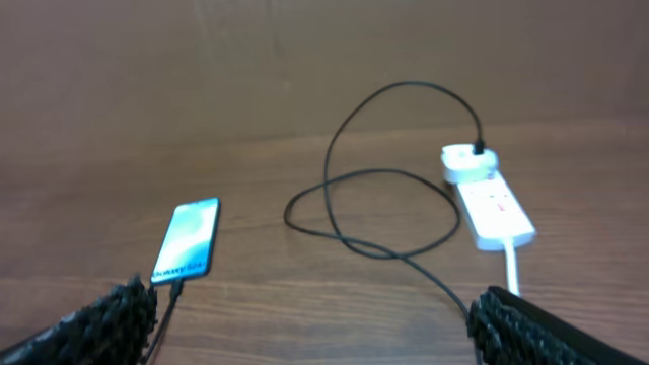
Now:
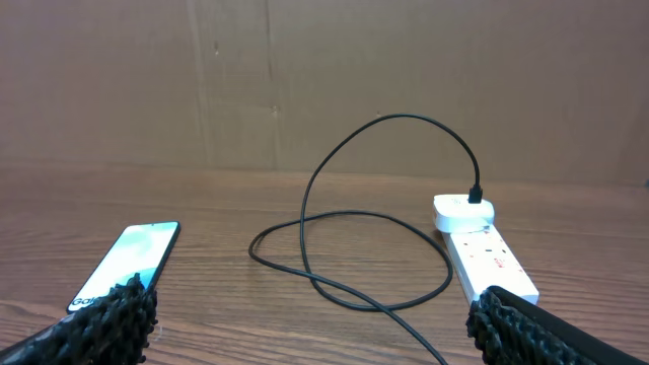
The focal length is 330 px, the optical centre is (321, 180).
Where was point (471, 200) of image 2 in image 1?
[475, 152]
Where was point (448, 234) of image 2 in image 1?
[456, 184]
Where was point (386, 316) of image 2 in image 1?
[405, 262]
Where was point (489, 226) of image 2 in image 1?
[492, 173]
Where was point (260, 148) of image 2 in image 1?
[276, 118]
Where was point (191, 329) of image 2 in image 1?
[249, 287]
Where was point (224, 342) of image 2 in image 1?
[277, 294]
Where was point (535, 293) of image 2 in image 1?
[532, 230]
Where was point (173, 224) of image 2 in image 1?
[214, 200]
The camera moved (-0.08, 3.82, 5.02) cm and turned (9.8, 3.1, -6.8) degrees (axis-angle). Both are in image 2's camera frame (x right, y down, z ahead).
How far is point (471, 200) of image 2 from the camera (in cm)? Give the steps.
Match in image 1: (475, 152)
Lens distortion: small
Without the rotation = (475, 152) rotated by (-9.8, -3.1, 6.8) degrees = (453, 226)
Shift in y = 226 − 200 = 26 px
Pixels from centre = 226 − 180 = 46 px
Depth = (focal length × move down − pixels from centre × move ahead) / shift = (330 × 3.82 − 46 × 5.02) / 26 = (1260.6 − 230.92) / 26 = 1029.68 / 26 = 39.6 cm
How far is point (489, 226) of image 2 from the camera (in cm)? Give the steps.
Match in image 1: (492, 173)
Lens distortion: small
Without the rotation = (492, 173) rotated by (-9.8, -3.1, 6.8) degrees = (469, 248)
Shift in y = 248 − 226 = 22 px
Pixels from centre = 248 − 180 = 68 px
Depth = (focal length × move down − pixels from centre × move ahead) / shift = (330 × 3.82 − 68 × 5.02) / 22 = (1260.6 − 341.36) / 22 = 919.24 / 22 = 41.8 cm
